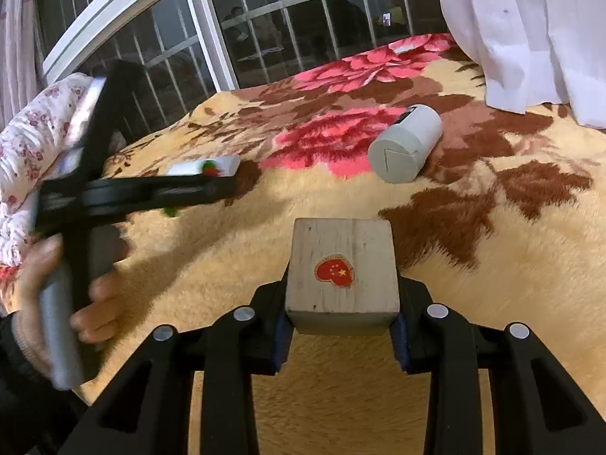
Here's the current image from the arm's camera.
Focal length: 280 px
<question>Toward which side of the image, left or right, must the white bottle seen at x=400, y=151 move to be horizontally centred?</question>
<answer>left</answer>
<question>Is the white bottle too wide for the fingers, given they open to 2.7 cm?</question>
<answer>yes</answer>
